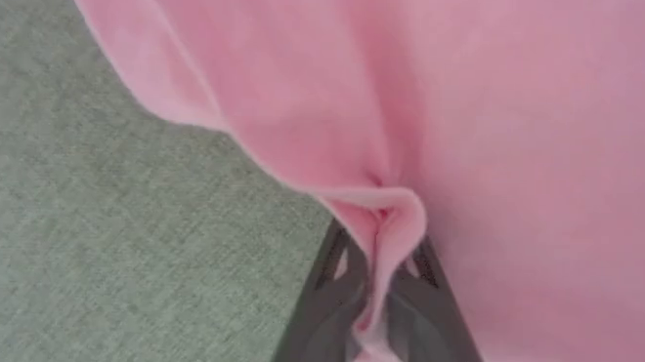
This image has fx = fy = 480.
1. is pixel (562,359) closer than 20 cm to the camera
yes
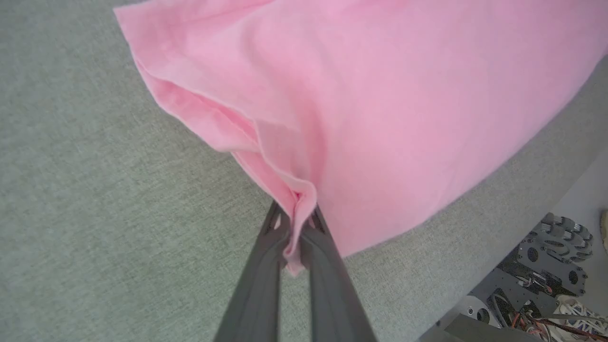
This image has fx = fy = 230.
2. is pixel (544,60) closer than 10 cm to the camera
no
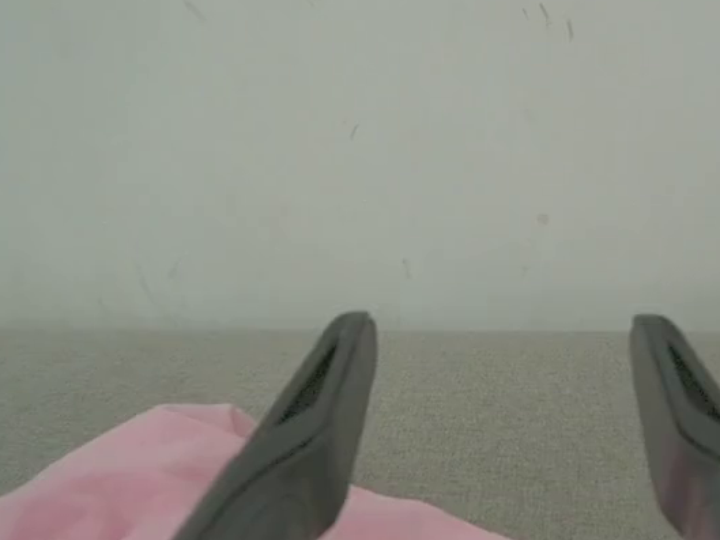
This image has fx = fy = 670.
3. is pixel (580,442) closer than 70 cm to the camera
yes
